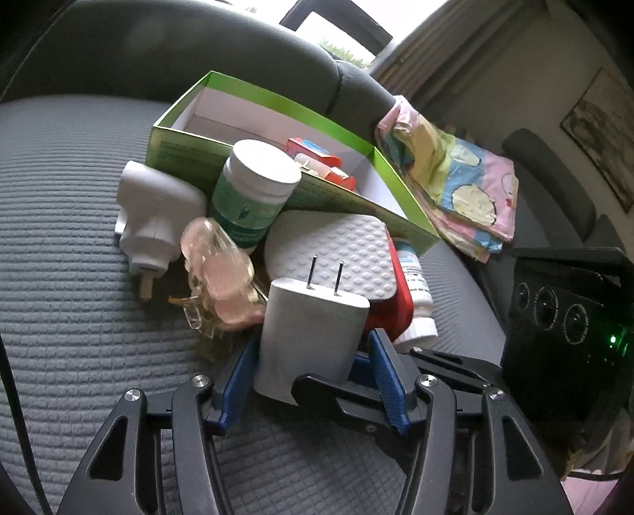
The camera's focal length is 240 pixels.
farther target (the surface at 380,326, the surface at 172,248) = The surface at 380,326.
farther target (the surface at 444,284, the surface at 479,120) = The surface at 479,120.
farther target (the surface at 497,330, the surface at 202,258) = The surface at 497,330.
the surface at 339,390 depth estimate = 9.6 centimeters.
